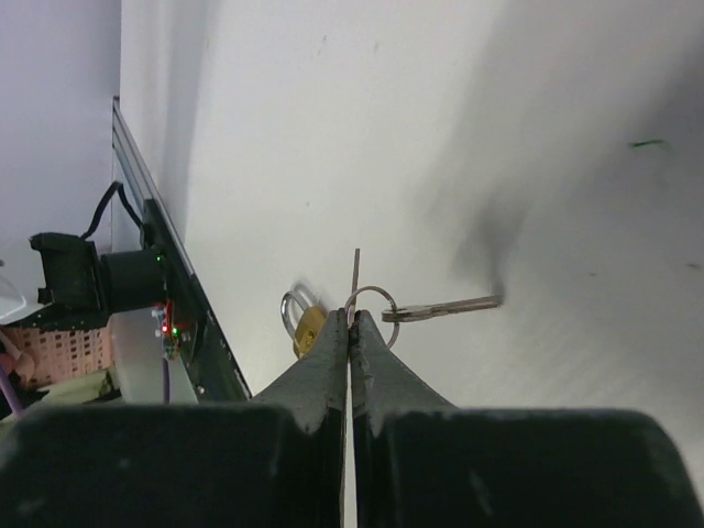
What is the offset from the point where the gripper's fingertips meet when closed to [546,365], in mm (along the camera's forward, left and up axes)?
(9, -66, -17)

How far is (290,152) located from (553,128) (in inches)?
6.64

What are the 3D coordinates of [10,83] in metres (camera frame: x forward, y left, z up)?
(0.596, 0.429, 0.227)

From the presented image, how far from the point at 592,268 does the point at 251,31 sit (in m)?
0.256

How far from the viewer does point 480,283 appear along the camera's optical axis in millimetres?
177

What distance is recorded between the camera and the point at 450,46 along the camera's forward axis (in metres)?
0.174

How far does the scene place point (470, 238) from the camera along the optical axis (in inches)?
7.02

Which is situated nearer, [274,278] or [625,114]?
[625,114]

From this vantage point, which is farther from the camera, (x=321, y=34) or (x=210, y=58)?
(x=210, y=58)

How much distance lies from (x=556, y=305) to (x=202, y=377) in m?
0.390

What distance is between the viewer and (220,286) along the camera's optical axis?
1.335 ft

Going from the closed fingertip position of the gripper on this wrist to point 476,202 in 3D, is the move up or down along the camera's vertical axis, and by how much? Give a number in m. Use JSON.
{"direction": "up", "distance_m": 0.040}

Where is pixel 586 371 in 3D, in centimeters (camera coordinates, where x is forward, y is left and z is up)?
(14.7, -7.3, -3.4)

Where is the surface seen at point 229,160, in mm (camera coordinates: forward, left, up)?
(357, 92, 78)

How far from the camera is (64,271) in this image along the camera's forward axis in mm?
428

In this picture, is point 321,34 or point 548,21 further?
point 321,34

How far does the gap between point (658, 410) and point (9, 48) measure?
728mm

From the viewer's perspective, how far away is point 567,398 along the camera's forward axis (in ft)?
0.505

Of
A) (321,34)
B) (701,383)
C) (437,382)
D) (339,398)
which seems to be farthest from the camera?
(321,34)

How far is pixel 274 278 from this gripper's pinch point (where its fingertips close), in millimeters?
177

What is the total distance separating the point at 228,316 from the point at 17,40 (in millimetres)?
462

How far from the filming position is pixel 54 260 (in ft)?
1.390

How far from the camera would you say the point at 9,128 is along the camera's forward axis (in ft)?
2.062

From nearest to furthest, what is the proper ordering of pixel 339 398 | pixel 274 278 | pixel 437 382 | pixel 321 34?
1. pixel 339 398
2. pixel 437 382
3. pixel 321 34
4. pixel 274 278

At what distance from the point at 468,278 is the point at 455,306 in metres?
0.011

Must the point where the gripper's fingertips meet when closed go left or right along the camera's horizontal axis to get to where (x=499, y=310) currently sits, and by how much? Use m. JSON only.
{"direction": "right", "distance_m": 0.054}

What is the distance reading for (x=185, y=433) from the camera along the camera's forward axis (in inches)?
1.30
